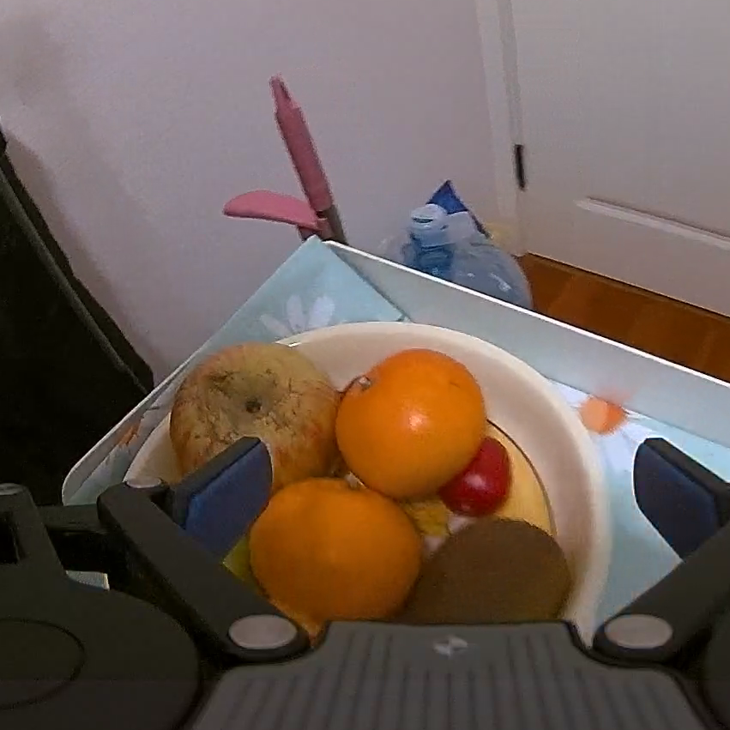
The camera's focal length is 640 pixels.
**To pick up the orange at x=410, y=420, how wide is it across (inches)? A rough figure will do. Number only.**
2

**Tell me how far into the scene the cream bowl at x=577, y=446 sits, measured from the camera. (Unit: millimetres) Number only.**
238

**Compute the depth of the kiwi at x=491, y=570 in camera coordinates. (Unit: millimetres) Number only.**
198

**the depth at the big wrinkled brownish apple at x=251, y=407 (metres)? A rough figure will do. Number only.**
0.23

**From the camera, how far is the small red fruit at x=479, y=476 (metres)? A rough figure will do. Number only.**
0.24

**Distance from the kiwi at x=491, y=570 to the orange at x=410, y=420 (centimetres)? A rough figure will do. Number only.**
6

